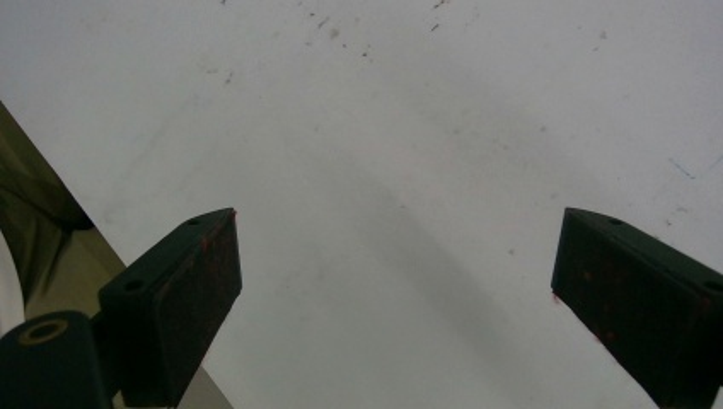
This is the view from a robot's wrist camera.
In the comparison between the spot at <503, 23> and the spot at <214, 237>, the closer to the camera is the spot at <214, 237>.
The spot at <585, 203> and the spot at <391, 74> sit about 5.2in from each other.
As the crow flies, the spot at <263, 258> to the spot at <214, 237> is 5.7in.
